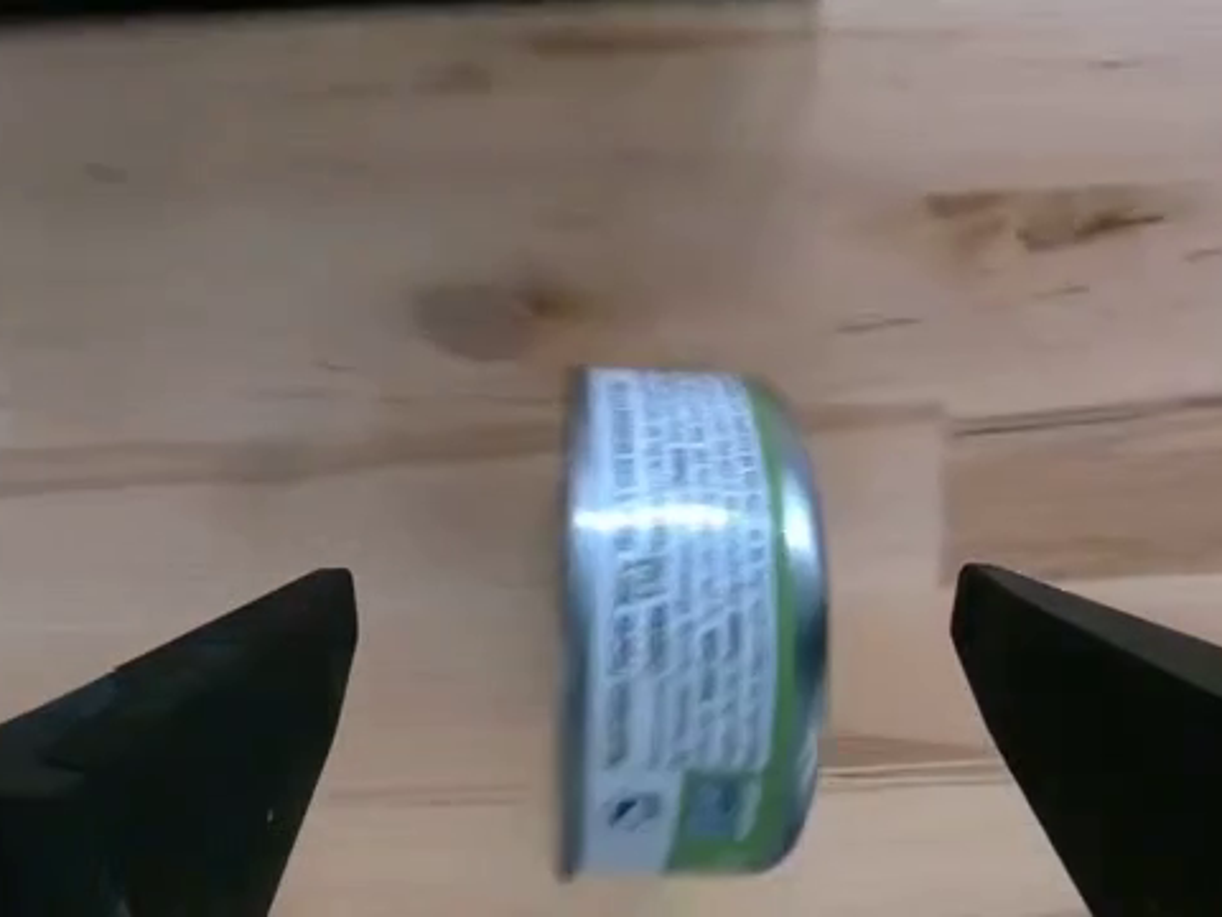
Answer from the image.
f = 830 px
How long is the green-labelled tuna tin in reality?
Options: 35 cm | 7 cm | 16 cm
7 cm

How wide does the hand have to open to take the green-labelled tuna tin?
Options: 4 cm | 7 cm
4 cm

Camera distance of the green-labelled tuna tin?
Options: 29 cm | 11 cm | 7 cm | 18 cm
11 cm

